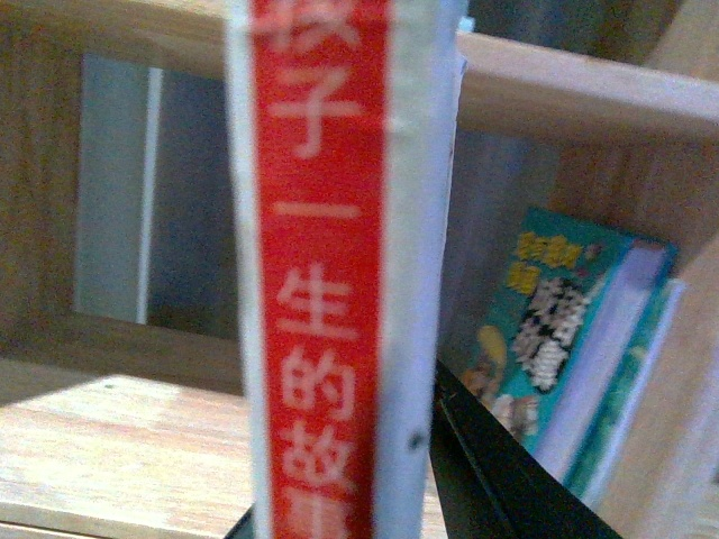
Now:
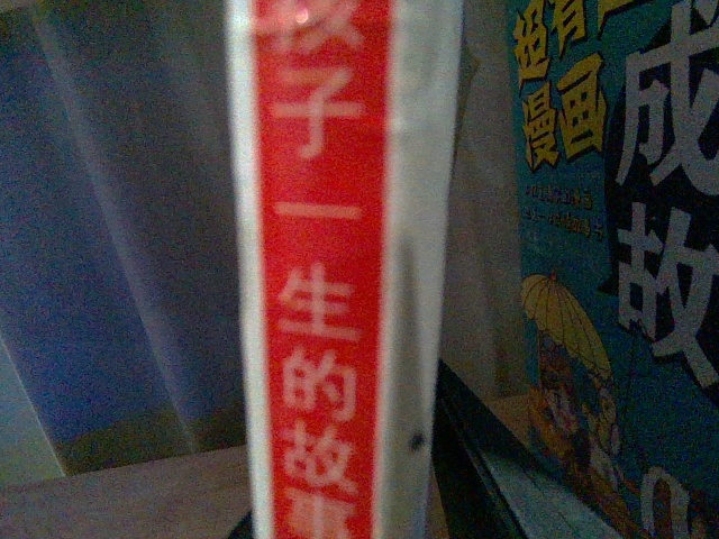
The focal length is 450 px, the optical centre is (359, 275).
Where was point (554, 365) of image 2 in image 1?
[483, 361]
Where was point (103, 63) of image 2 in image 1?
hidden
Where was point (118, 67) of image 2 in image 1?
hidden
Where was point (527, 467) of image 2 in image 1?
on the gripper
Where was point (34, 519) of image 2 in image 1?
[169, 351]
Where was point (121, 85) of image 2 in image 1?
hidden
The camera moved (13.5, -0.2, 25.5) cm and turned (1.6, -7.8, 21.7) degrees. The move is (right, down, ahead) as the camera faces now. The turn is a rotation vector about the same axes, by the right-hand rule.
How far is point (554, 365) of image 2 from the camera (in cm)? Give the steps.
Match in image 1: (483, 361)
Lens distortion: small
Corrected for the turn = (483, 361) rotated by (-1.6, 7.8, -21.7) degrees = (579, 312)
Shift in y = 312 - 365 = -53 px
Pixels from centre = 312 - 275 = 37 px
Depth = (focal length * move down - pixels from centre * move ahead) / shift = (450 * (-0.2) - 37 * 25.5) / (-53) = (-90 - 943.5) / (-53) = -1033.5 / (-53) = 19.5 cm
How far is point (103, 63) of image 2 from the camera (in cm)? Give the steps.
Match in image 1: hidden, so can't triangulate
Estimated depth ~ 35.8 cm
